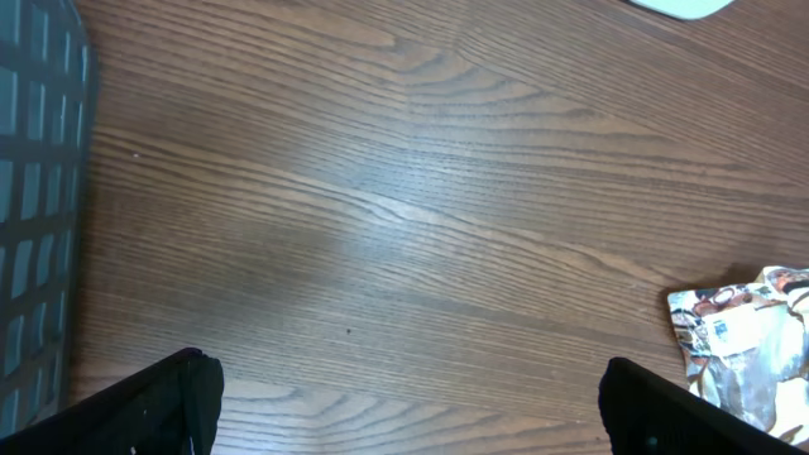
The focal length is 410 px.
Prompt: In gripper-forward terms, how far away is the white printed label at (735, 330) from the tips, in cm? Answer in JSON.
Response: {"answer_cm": 22.7}

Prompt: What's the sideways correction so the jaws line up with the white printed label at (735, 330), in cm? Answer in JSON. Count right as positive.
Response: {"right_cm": 30.4}

